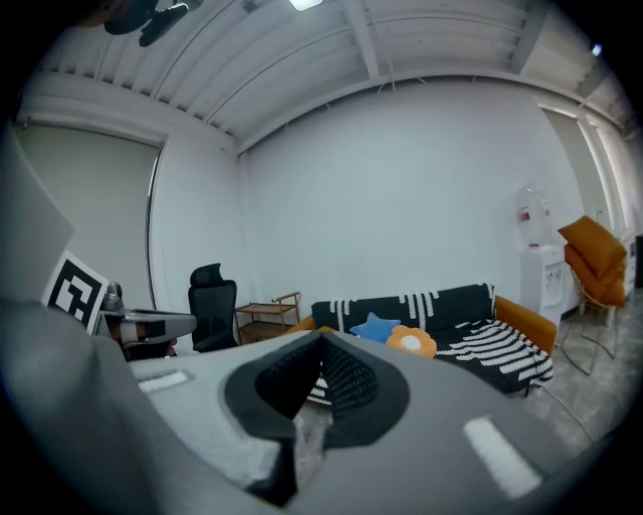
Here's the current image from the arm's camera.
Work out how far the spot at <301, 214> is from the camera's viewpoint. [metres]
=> 1.459 m.
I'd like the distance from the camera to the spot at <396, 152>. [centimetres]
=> 110.5 cm.
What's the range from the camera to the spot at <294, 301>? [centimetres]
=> 144.5 cm.
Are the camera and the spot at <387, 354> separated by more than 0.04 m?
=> Yep.
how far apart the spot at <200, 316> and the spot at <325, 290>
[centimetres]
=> 107.1 cm.
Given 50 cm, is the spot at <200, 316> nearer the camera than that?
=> Nope.
